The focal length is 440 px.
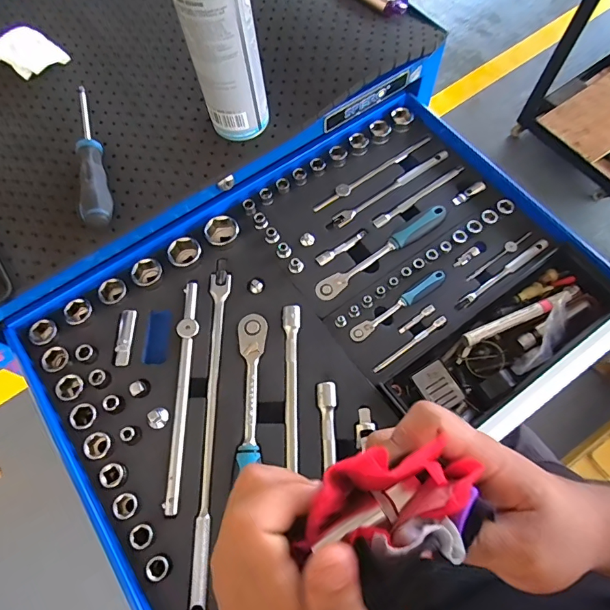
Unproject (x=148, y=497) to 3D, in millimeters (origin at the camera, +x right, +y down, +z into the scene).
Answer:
(-152, 187, 428)

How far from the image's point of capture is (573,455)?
124.2 cm

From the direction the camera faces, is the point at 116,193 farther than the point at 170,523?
Yes

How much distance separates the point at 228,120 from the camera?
1.568 ft

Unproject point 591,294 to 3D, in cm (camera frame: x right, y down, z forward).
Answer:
(33.7, -1.3, 51.9)

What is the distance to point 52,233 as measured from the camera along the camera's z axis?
46.6 centimetres

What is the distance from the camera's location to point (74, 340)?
1.638ft

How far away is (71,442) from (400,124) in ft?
1.82

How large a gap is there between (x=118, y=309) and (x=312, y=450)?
0.28 metres

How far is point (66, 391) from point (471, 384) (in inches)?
17.28

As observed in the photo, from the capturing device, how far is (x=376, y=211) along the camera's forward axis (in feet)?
1.82

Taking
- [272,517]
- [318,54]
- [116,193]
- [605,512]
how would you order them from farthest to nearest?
[318,54] > [116,193] > [605,512] > [272,517]

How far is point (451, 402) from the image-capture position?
0.47 m

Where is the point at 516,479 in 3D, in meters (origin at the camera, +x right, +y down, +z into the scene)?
(0.107, 0.088, 0.222)

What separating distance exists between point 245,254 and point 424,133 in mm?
299

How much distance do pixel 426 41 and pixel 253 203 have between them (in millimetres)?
290

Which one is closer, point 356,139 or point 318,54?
point 318,54

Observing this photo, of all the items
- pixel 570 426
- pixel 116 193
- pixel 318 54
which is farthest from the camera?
pixel 570 426

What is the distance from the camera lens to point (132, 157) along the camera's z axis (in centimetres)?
50.5

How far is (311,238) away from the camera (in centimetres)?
53.9

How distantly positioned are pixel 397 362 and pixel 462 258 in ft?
0.50

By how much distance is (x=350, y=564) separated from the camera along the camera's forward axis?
0.18m

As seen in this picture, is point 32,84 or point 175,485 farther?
point 32,84
